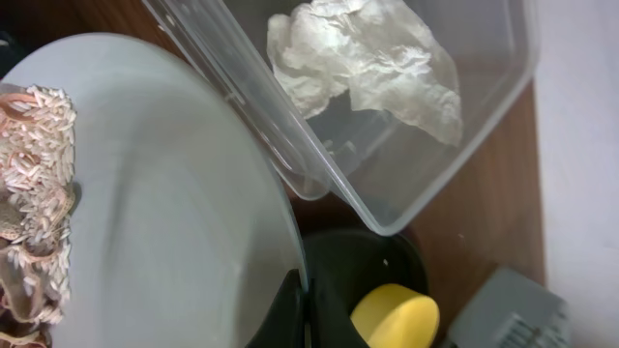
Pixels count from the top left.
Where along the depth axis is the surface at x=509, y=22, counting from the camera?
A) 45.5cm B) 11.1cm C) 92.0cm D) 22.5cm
D
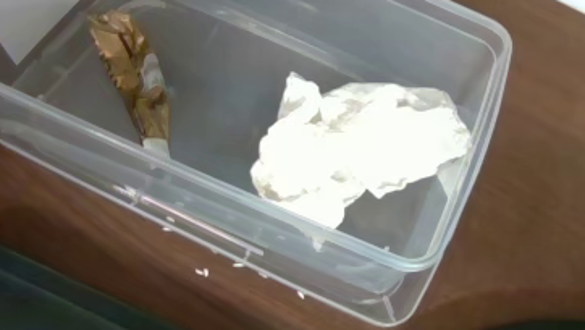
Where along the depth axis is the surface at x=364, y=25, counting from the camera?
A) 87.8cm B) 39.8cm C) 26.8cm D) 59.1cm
B
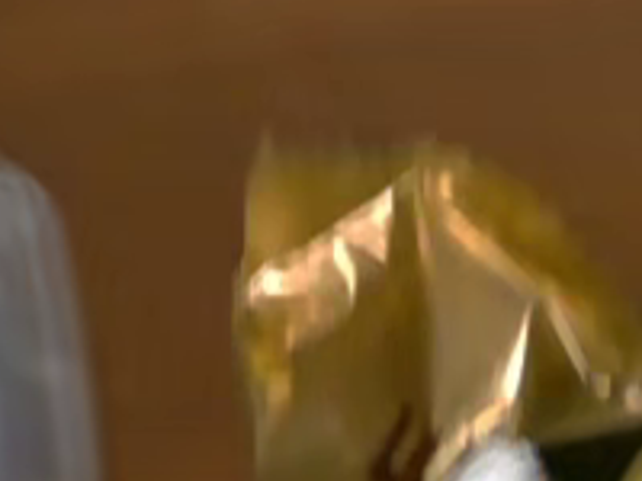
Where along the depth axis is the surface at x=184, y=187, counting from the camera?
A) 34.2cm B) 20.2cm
A
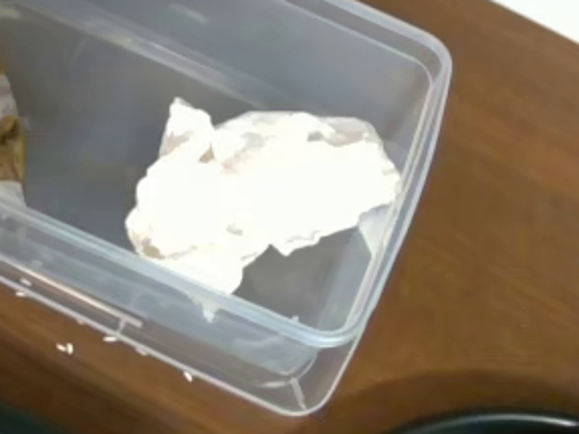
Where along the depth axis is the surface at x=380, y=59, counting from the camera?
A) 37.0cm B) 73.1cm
A
